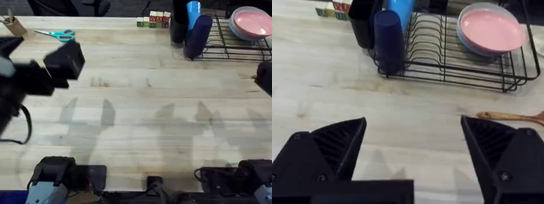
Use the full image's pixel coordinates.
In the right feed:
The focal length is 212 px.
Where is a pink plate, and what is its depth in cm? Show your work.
Location: (491, 28)
Opposite edges: (461, 23), (525, 40)
Size in pixels = √((525 − 461)² + (40 − 23)²) = 66 px
Physical size ≈ 17.4 cm
Distance = focal length × physical size ÷ size in pixels = 212 × 17.4 ÷ 66 = 55.9 cm
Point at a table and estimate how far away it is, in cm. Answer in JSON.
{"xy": [292, 75], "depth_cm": 54.3}
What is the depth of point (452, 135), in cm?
49.8
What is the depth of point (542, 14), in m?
1.388
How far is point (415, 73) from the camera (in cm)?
57.2
